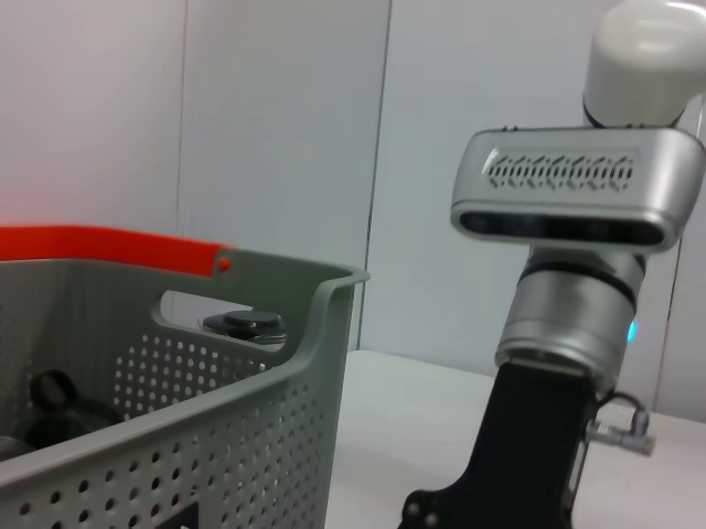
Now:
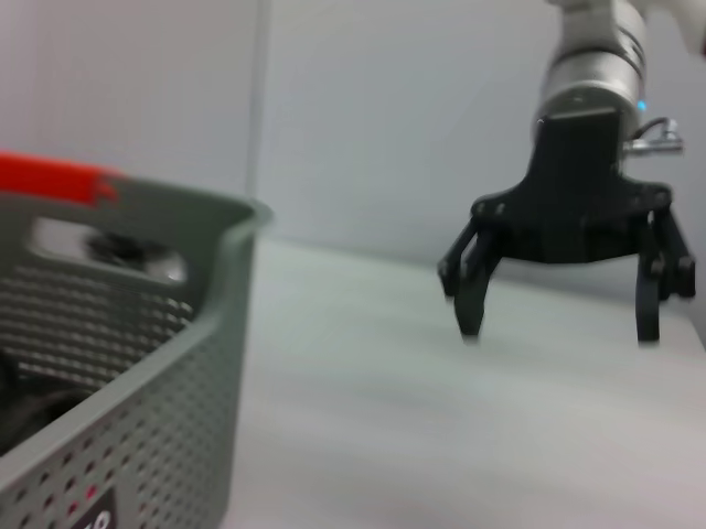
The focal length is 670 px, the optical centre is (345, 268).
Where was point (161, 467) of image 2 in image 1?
[246, 504]
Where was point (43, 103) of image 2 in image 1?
[185, 223]
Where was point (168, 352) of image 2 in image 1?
[259, 378]
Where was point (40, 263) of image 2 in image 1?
[162, 333]
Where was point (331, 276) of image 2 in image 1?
[440, 386]
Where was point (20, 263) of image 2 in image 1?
[145, 333]
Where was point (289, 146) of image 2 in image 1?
[402, 260]
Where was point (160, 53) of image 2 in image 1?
[289, 177]
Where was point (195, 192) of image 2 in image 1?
[302, 262]
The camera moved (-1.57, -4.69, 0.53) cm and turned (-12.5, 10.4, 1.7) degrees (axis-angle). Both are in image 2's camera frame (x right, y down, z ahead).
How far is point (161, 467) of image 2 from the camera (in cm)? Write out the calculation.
Match in image 1: (246, 504)
Lens distortion: small
Without the rotation = (246, 504) rotated by (12.5, -10.4, -1.7) degrees = (130, 360)
Shift in y = 360 - 467 = -107 px
Pixels from centre = 360 - 268 = 92 px
Depth = (focal length · move down - pixels from centre · move ahead) / shift = (670 · (-4.69) - 92 · 0.53) / (-107) = (-3142.3 - 48.76) / (-107) = -3191.06 / (-107) = 29.8 cm
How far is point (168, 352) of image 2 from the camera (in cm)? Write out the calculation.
Match in image 1: (259, 378)
Lens distortion: small
Without the rotation = (259, 378) rotated by (12.5, -10.4, -1.7) degrees = (134, 236)
Shift in y = 236 - 352 = -116 px
Pixels from centre = 236 - 268 = -32 px
Depth = (focal length · move down - pixels from centre · move ahead) / shift = (670 · (-4.69) - (-32) · 0.53) / (-116) = (-3142.3 - (-16.96)) / (-116) = -3125.34 / (-116) = 26.9 cm
